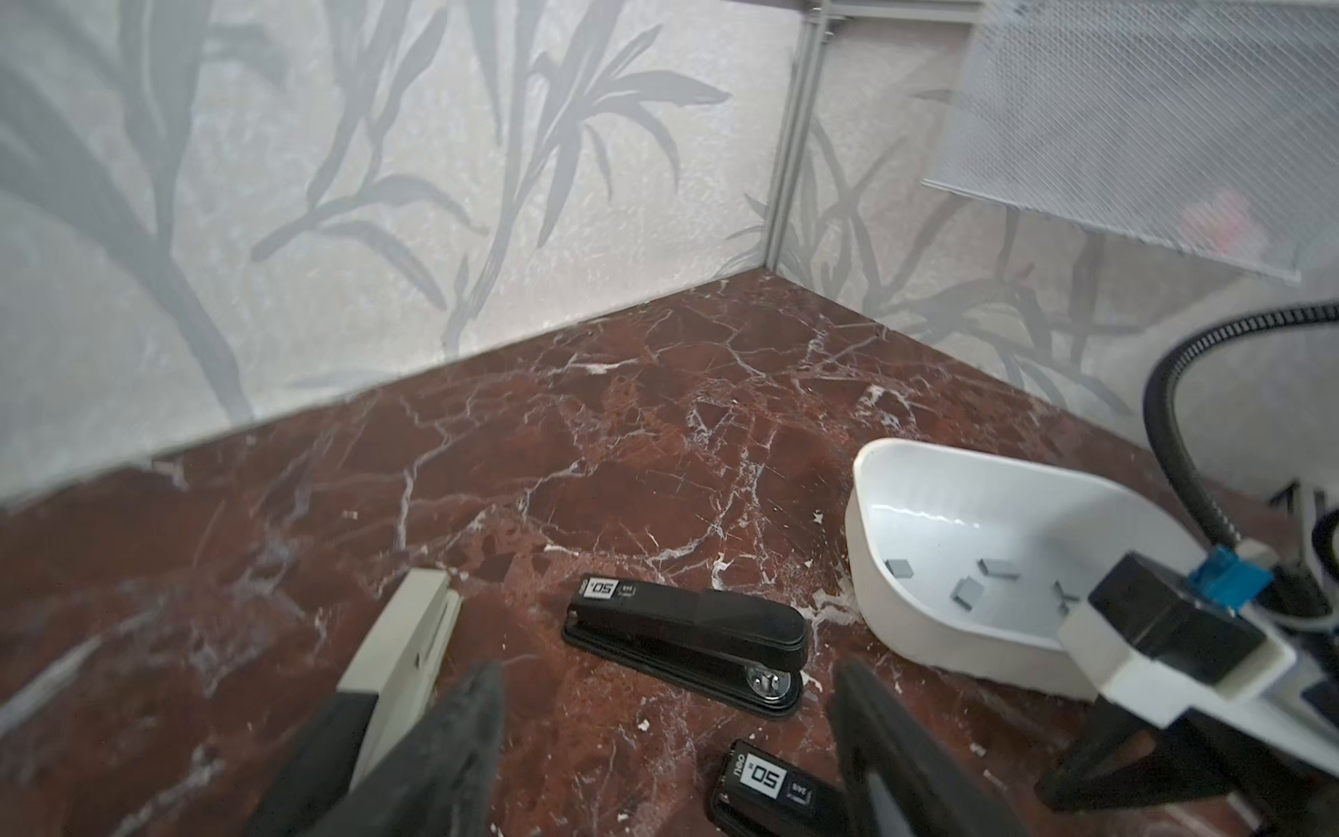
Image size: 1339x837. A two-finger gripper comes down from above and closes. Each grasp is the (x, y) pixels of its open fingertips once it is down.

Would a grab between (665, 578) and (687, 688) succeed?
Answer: Yes

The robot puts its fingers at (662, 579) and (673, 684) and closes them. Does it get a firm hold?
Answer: Yes

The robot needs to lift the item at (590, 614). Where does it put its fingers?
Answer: [[667, 687], [691, 578]]

